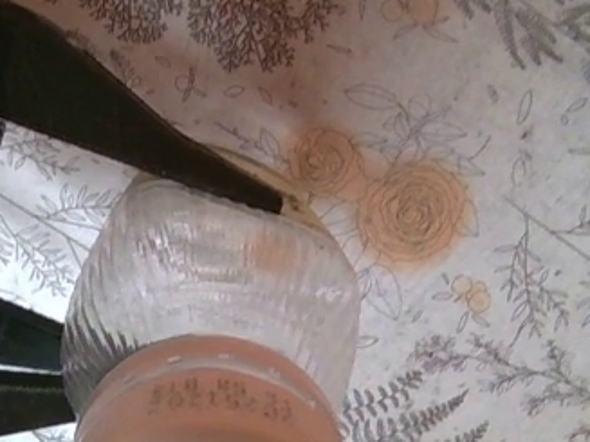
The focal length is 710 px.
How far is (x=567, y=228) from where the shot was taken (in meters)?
0.298

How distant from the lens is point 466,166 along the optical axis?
11.37 inches

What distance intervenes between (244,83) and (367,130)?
2.00 inches

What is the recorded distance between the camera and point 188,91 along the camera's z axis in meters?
0.272

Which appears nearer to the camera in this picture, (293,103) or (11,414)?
(11,414)

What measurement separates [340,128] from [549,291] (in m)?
0.110

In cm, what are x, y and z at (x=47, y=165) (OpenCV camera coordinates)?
(-9.8, -2.3, 27.2)

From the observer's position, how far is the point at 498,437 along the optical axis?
12.43 inches

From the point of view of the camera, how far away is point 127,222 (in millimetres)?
146

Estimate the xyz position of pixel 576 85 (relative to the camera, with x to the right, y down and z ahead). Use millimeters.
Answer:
(105, -51, 286)

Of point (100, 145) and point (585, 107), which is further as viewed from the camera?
point (585, 107)

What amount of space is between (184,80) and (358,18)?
6.8 centimetres

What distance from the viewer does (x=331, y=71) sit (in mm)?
276

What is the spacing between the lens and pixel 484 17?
0.277 meters

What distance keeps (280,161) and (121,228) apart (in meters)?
0.140

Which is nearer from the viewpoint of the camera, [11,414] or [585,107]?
[11,414]

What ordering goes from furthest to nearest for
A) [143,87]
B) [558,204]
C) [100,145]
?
[558,204], [143,87], [100,145]

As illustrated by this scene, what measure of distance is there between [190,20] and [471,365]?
0.182 meters

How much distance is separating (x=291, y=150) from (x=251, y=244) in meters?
0.136

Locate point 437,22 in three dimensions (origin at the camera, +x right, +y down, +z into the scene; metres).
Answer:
(0.052, -0.073, 0.276)

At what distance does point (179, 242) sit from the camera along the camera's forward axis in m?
0.143

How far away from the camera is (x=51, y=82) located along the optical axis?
0.136 metres

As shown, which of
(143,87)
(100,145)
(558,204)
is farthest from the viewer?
(558,204)
